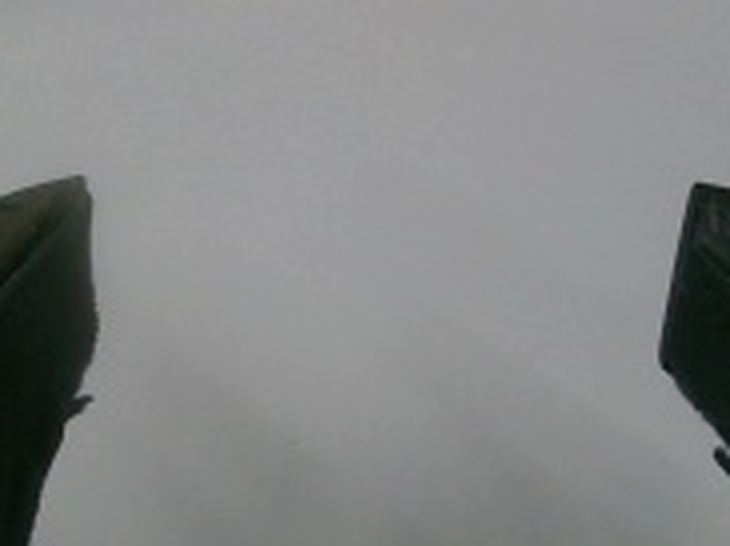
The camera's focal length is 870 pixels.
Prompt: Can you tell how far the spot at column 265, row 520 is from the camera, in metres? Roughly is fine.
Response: 0.18 m

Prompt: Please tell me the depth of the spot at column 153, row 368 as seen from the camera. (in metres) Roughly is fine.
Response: 0.20 m

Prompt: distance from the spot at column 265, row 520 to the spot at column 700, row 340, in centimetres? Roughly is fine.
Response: 11 cm

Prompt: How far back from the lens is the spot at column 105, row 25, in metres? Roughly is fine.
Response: 0.28 m

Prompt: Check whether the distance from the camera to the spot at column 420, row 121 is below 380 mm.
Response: Yes

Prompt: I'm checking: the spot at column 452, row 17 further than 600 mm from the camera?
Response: No

